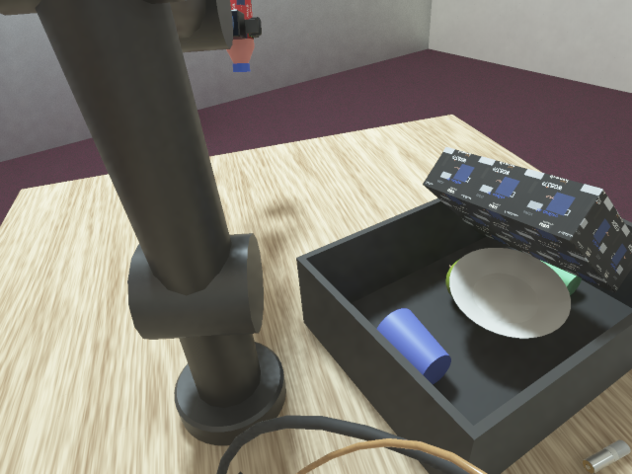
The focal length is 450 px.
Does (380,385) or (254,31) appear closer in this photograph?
(380,385)

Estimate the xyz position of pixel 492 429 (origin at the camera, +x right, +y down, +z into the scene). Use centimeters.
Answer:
(14.9, 16.2, 38.1)

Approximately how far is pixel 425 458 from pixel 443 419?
0.718ft

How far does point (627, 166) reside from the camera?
2.326 metres

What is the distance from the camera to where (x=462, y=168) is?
1.801 ft

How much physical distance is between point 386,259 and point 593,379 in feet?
0.967

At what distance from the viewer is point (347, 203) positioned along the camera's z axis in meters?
0.914

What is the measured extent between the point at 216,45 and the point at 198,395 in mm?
417

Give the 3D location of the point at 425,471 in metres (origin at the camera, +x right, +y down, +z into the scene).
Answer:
(0.114, 0.244, 0.470)

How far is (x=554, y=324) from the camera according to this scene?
1.734 feet

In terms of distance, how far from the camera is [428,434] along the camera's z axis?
43.8 cm

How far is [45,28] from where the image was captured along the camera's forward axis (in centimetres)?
26.4

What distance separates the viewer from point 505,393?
1.753 feet

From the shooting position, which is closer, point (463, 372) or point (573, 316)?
point (463, 372)

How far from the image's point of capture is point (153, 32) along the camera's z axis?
0.271 meters

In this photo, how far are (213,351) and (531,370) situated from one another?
1.271 ft

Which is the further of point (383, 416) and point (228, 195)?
point (228, 195)
